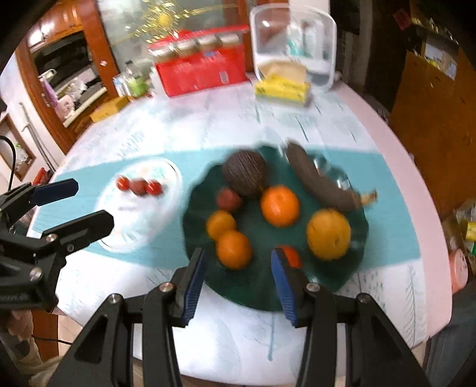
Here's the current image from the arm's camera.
Query: Not the length, the width: how wide is the orange fruit at (280, 203) in inches? Return JSON.
Result: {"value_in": 1.8}
Query: How far does the small red tomato at (154, 187) lie from the point of view of this shot in inches? Return JSON.
Result: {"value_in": 10.7}
Query: The wavy dark green plate is how far from the camera in inches? Return JSON.
Result: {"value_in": 7.1}
